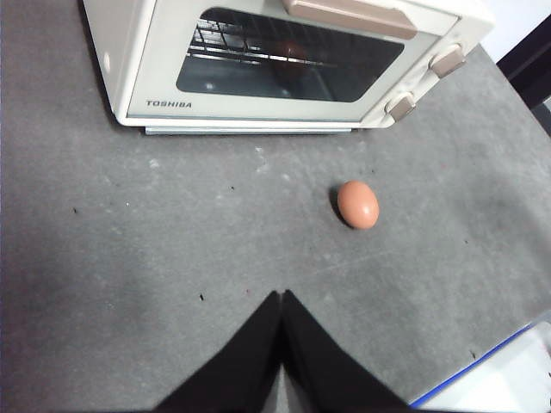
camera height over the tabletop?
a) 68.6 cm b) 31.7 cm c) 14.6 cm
b)
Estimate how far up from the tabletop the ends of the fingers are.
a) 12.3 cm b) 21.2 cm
b)
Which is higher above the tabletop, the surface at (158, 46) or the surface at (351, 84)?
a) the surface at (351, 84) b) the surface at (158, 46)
b)
